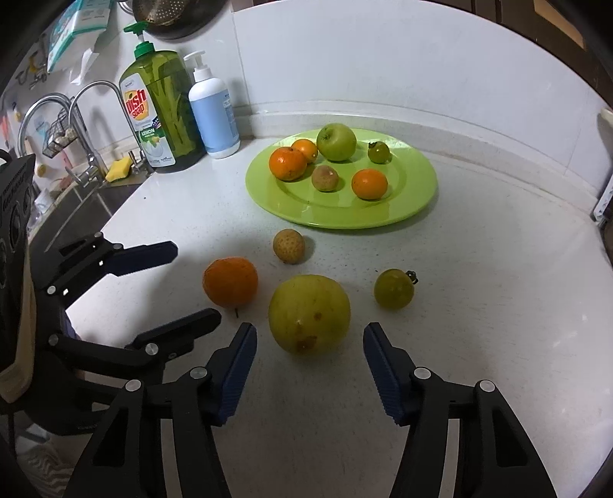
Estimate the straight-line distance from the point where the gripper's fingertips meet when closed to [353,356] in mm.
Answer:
40

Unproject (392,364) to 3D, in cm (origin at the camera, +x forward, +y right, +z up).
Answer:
(8.1, 3.2, -3.9)

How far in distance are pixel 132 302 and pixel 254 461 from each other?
184mm

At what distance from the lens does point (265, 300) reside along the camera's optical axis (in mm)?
177

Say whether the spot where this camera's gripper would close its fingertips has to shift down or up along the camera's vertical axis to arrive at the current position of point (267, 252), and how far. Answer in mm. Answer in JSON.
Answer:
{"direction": "up", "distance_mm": 46}

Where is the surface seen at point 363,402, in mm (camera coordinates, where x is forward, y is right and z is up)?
(126, 33, -86)

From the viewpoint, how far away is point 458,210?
22.1 centimetres

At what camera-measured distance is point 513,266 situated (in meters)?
0.170

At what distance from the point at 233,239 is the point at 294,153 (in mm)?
115

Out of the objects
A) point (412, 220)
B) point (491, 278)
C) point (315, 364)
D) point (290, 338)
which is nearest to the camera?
point (290, 338)

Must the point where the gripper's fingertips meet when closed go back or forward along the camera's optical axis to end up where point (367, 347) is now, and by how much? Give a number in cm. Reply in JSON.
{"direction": "back", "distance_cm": 2.0}

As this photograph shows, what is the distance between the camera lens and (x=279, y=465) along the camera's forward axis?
10.4cm

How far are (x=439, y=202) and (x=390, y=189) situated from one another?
59 millimetres

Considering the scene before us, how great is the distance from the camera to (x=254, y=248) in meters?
0.210

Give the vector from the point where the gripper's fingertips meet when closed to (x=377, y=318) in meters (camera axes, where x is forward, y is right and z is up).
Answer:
(0.030, 0.047, -0.003)

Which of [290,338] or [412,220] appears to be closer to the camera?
[290,338]

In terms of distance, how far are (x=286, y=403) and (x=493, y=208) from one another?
303 mm

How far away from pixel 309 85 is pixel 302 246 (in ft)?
0.918

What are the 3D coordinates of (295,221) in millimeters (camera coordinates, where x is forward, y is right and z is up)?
(200, -12, 36)

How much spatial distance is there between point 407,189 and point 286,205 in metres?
0.127

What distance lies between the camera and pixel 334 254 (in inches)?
7.80

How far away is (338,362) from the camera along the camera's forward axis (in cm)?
14.4

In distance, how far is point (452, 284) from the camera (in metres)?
0.169

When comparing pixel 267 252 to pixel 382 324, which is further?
pixel 267 252

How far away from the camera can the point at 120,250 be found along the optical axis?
4.92 inches

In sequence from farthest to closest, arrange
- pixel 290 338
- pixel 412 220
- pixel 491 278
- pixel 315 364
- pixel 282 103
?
pixel 282 103 → pixel 412 220 → pixel 491 278 → pixel 315 364 → pixel 290 338
